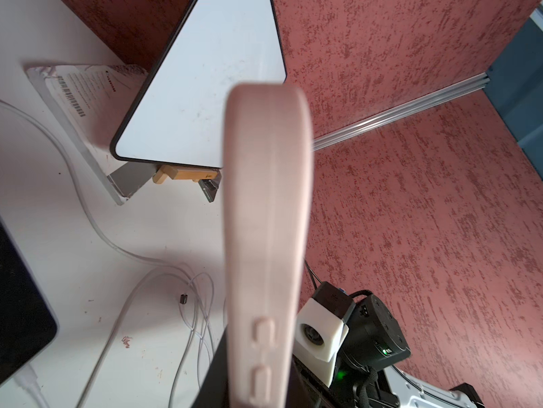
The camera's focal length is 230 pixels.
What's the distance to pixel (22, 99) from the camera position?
0.234 m
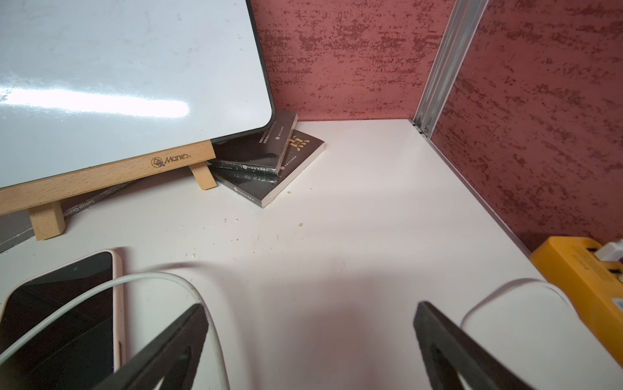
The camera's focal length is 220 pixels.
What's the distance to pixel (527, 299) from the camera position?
0.196 m
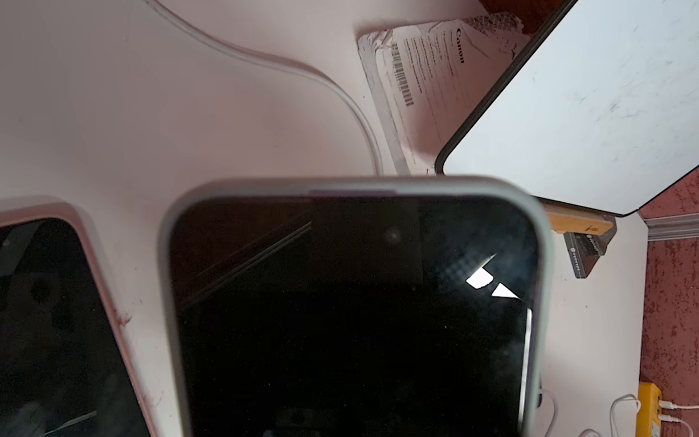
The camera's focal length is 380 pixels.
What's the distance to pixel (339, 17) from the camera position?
0.329 m
